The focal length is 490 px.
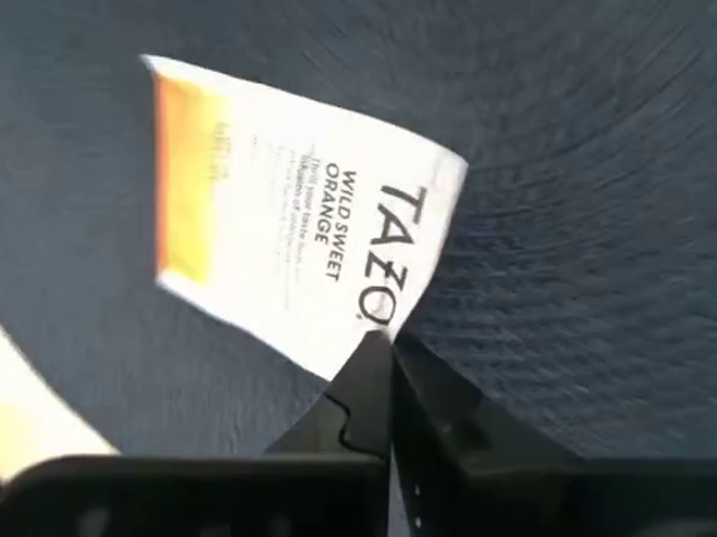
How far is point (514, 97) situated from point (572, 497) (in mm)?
90

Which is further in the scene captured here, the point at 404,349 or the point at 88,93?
the point at 88,93

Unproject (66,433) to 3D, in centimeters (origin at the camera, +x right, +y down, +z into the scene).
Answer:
(-11.4, 6.4, 18.6)

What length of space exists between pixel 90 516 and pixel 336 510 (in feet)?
0.059

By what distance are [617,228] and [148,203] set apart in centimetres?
12.7

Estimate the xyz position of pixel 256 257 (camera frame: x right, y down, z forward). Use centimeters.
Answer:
(-2.9, -0.3, 13.5)

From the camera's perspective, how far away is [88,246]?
0.156m

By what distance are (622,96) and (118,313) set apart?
0.510 feet

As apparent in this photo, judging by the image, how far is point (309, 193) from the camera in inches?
4.90

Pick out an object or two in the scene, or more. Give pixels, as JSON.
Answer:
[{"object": "printed name", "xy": [378, 316]}, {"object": "orange band", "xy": [185, 182]}]

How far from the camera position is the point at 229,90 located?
5.00 inches

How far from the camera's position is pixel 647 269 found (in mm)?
109

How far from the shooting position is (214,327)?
5.83 inches

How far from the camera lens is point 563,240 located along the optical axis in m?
0.113

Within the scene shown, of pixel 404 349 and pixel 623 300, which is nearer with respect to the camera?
pixel 404 349

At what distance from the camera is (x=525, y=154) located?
0.111m

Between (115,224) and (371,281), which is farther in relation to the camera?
(115,224)

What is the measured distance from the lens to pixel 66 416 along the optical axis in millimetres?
183
